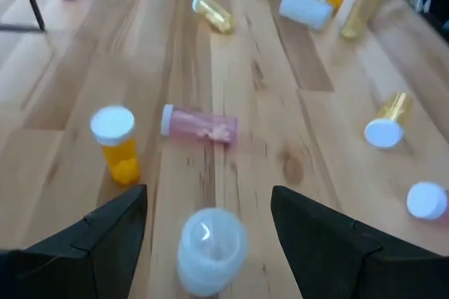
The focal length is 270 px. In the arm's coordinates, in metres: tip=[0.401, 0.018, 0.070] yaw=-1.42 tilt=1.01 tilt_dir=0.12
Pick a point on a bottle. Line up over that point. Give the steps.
Bottle: at (114, 120)
Going straight down, the gripper lands at: (201, 262)
Offset right in the image ≈ -0.055 m
Offset up in the image ≈ 0.064 m
Image right, in the arm's axes = (cos(yaw), sin(yaw)) = (cos(-1.42), sin(-1.42)) = (0.150, -0.989)
Image up, in the arm's axes = (-sin(yaw), cos(yaw)) = (0.989, 0.150)
Move = offset right * image right + offset up * image up = -0.055 * (0.150, -0.989) + 0.064 * (0.989, 0.150) = (0.055, 0.064) m
Target = tip + move = (0.401, 0.018) + (0.055, 0.064) = (0.456, 0.082) m
Distance to move = sqrt(0.055^2 + 0.064^2) = 0.084 m
Lined up to begin with (within 0.02 m)? 0.084 >= 0.02, so no
